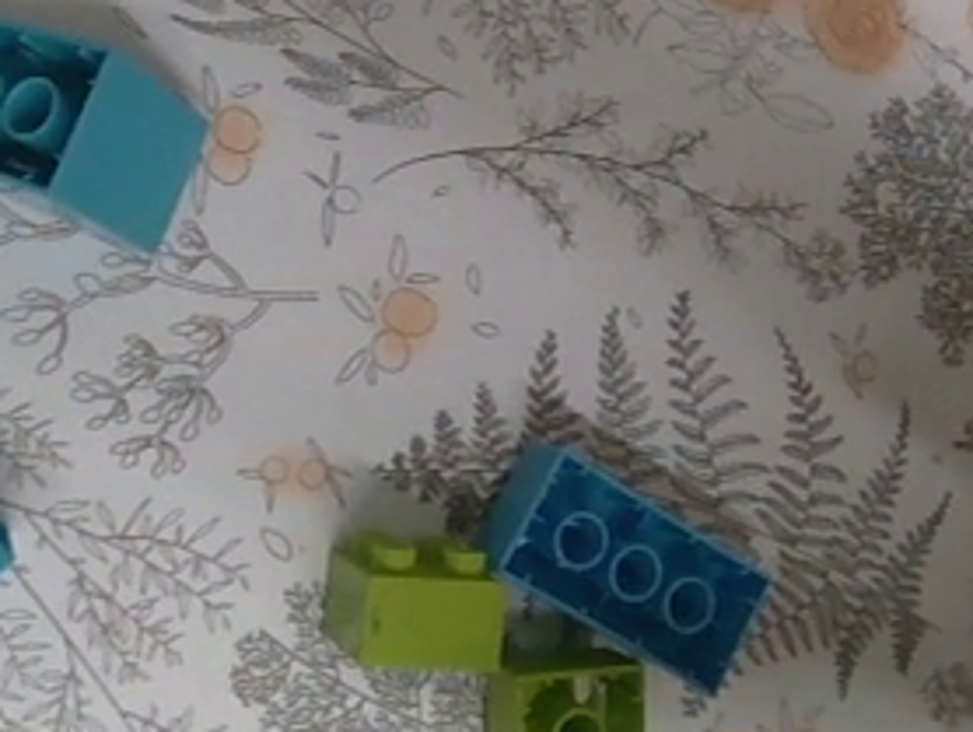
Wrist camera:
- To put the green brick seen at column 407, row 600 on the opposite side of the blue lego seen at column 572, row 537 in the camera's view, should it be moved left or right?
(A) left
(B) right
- (B)
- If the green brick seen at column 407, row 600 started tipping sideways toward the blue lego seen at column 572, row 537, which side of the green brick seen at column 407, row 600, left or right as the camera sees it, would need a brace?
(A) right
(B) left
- (A)
